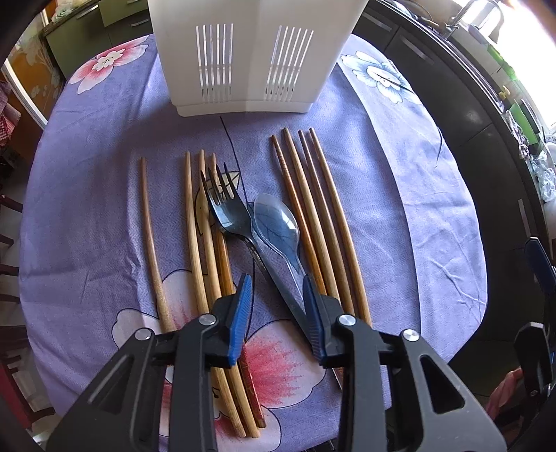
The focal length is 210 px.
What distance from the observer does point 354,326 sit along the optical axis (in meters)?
0.072

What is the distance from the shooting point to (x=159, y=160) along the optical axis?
155 millimetres

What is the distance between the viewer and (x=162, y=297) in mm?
130

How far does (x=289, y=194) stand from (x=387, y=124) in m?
0.168

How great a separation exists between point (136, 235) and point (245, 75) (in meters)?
0.149

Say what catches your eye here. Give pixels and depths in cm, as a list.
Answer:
- fork (229, 212): 15.3 cm

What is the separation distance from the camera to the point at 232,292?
140 millimetres

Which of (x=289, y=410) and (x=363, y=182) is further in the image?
(x=363, y=182)

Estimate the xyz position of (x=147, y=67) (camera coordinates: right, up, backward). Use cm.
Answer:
(-16.8, 20.8, -18.0)

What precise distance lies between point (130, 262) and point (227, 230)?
8.1cm

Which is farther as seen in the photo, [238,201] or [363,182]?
[363,182]

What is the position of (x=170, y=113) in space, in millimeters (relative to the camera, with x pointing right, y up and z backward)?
(-104, 111, -168)

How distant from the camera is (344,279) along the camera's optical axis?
155 millimetres

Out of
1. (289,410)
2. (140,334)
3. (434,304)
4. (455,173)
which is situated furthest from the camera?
(455,173)

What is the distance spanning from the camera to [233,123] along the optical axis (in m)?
0.176

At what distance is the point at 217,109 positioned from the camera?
0.169m

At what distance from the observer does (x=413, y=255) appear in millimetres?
175

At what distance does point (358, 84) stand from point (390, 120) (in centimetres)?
6.7
